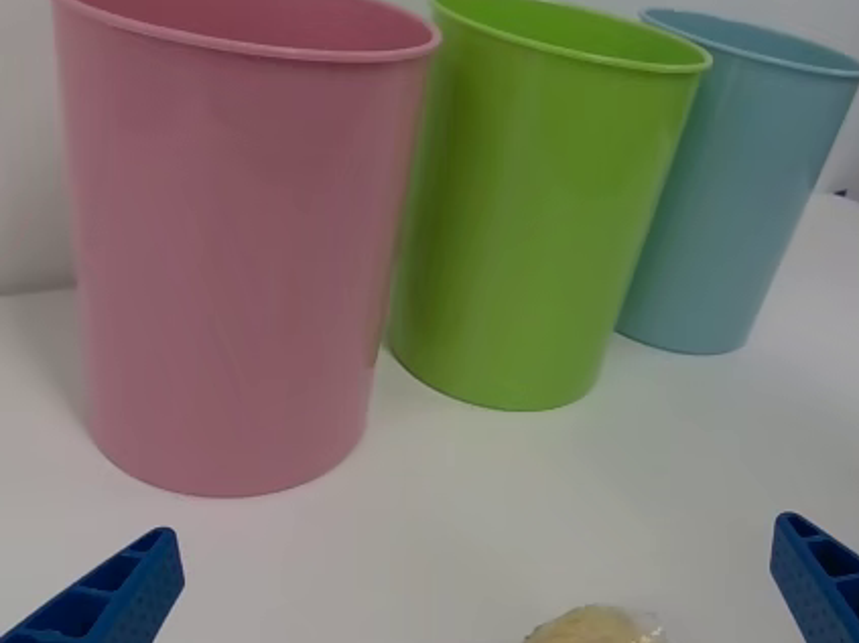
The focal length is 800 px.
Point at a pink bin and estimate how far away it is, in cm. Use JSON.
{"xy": [238, 189], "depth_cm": 31.3}
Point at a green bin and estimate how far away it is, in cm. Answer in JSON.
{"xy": [539, 167], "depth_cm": 42.2}
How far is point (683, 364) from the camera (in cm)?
59.8
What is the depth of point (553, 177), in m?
0.42
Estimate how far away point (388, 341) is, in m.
0.54
